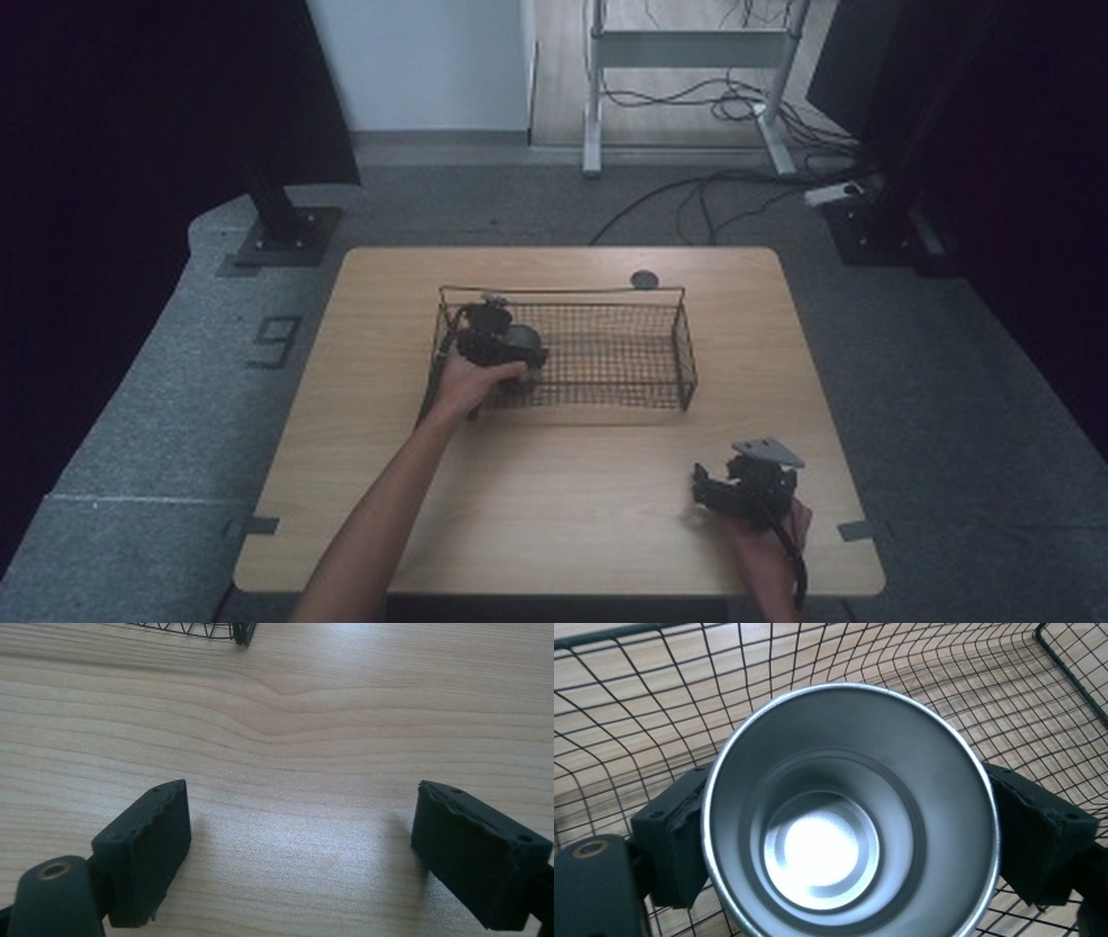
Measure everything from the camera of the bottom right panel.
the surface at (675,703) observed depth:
0.167 m.
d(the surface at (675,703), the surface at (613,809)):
0.067 m.
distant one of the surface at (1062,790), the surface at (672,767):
The surface at (1062,790).
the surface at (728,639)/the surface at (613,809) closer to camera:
The surface at (613,809).
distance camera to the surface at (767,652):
0.191 m.
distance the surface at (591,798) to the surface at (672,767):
0.040 m.
